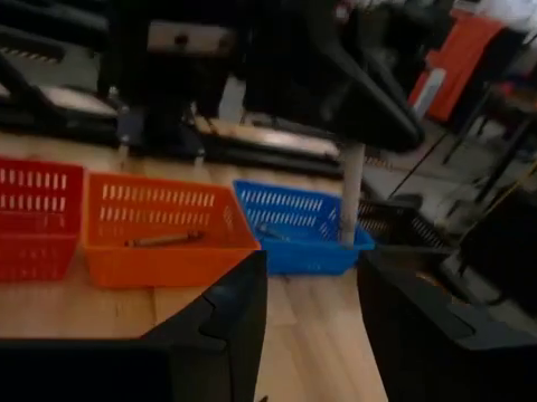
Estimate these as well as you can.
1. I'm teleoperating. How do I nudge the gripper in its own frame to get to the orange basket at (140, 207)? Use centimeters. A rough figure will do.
16 cm left, then 8 cm down, then 26 cm forward
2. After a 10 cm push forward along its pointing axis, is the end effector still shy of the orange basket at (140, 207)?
Yes
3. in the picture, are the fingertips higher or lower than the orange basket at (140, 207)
Lower
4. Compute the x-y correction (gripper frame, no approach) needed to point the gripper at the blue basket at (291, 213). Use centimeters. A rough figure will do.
1 cm right, then 13 cm down
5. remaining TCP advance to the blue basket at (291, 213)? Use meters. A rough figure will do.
0.35 m
